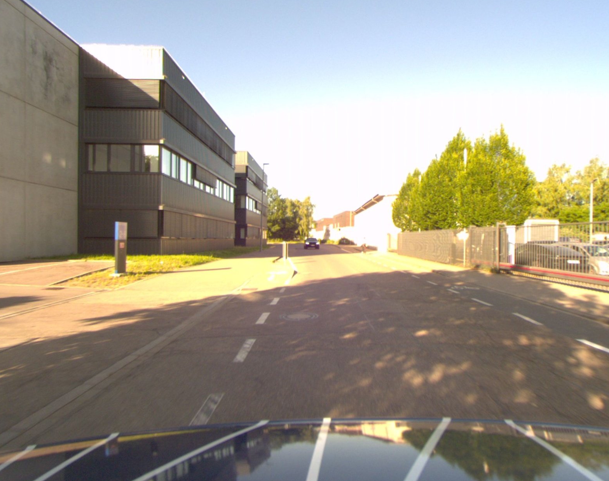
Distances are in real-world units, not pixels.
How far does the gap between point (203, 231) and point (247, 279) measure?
13.4m

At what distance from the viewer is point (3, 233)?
1547 centimetres

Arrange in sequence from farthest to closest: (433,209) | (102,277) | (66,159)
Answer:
1. (433,209)
2. (66,159)
3. (102,277)

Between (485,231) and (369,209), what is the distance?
3665cm

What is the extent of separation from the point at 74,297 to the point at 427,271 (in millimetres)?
14899

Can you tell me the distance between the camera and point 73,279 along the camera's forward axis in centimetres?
1246

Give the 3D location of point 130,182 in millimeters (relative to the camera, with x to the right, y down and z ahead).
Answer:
(-9870, -3329, 21060)

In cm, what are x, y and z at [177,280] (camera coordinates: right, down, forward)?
(-455, 147, 1321)

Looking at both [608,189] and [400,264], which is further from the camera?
[608,189]

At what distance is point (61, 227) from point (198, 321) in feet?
49.3

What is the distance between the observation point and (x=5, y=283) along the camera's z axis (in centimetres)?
1168

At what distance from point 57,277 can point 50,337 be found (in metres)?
7.32

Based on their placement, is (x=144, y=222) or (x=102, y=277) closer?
(x=102, y=277)

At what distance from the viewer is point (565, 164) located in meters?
55.4

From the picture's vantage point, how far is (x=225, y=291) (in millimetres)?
11748

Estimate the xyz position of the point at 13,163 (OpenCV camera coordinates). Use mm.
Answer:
(-12241, -3239, 15898)

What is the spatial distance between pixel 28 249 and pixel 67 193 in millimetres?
3728

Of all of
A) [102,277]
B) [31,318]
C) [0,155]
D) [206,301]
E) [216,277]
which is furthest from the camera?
[0,155]

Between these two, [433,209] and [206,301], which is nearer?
[206,301]

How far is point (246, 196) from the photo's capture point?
42.2m

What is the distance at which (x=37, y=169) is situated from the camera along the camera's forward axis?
17184 millimetres

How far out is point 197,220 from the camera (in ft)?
81.9

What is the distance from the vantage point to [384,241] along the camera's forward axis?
40290mm
